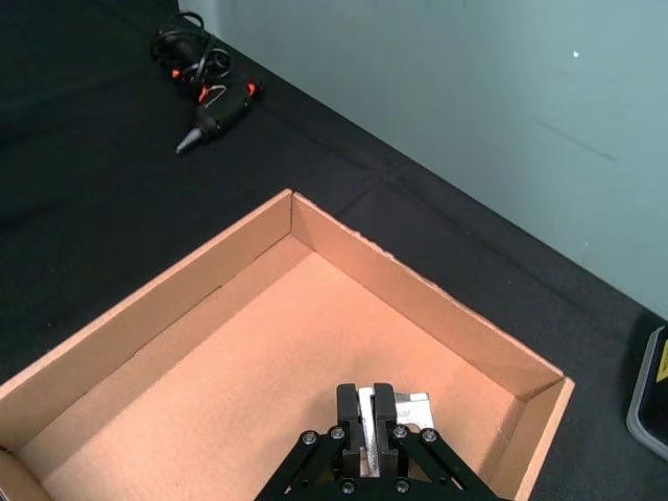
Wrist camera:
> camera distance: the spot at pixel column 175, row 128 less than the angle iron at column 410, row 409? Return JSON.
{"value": false}
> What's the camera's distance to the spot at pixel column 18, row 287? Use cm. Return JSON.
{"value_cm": 24.9}
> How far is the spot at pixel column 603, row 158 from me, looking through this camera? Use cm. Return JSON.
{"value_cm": 51.6}
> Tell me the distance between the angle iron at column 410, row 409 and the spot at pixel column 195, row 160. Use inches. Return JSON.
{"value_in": 10.8}
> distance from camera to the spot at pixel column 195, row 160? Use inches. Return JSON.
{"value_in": 13.4}
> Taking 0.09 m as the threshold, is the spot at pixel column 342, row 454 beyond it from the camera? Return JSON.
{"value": true}
